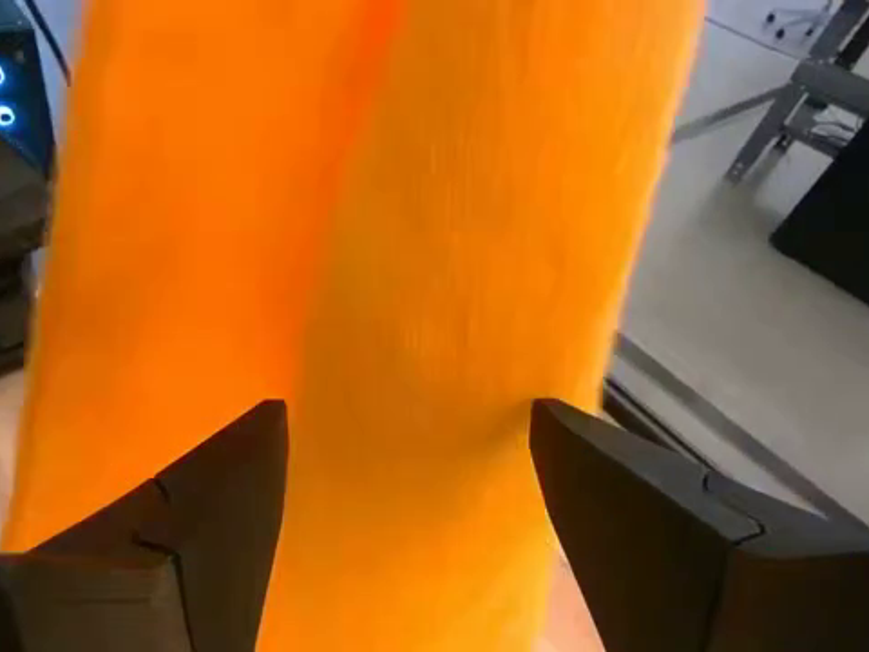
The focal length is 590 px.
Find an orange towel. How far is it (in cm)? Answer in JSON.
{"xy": [361, 171], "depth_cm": 10.7}
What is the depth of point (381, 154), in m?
0.106
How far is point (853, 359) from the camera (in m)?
1.967
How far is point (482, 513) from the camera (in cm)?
11.8
